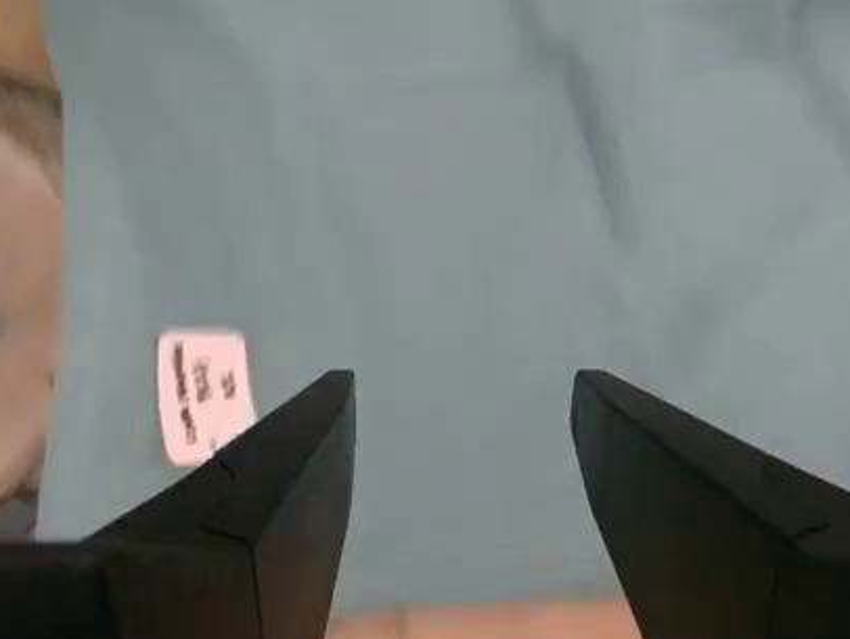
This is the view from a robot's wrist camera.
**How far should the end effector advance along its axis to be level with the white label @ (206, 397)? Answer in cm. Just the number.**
13.6

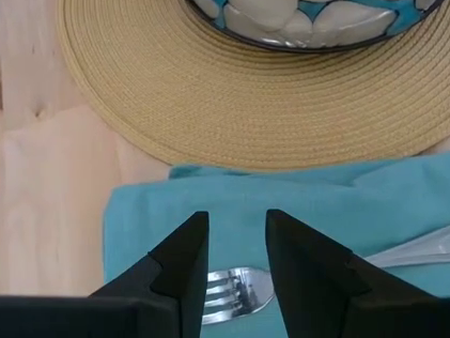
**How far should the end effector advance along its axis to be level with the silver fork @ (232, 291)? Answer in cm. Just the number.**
6.5

